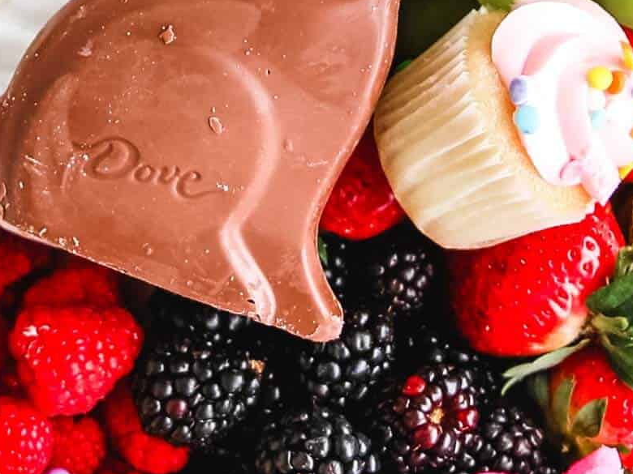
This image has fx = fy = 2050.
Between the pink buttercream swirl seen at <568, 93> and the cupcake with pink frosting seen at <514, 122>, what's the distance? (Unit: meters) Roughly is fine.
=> About 0.01m, straight-line.
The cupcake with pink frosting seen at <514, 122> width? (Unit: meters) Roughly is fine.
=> My estimate is 0.04m.
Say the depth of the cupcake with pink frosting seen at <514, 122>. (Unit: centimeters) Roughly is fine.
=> About 39cm.
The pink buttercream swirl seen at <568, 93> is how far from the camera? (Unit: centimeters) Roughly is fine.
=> Looks like 39cm.
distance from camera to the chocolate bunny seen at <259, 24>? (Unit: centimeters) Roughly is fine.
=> Estimated at 36cm.
